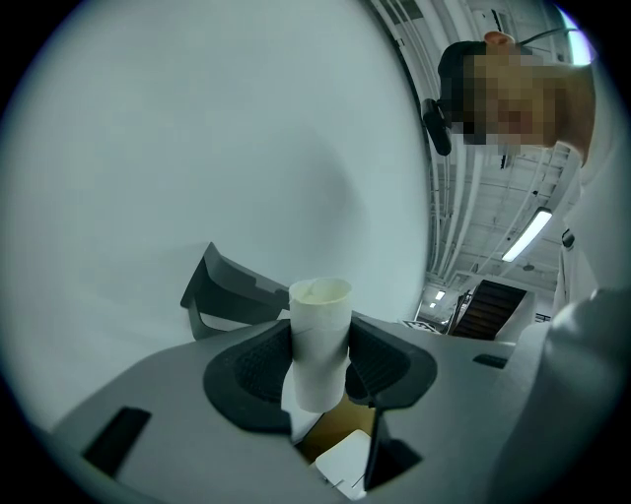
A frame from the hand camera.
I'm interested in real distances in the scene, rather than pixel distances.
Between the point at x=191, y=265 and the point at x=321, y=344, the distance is 0.181 m.
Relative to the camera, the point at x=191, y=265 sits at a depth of 0.155 m.
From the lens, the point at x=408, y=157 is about 0.685 m away.
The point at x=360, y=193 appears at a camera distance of 0.387 m.
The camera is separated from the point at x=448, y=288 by 3.393 m.
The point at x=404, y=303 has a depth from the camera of 1.494 m.
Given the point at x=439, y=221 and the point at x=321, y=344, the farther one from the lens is the point at x=439, y=221.
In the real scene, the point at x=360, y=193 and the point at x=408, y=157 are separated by 0.624 m, point to point.
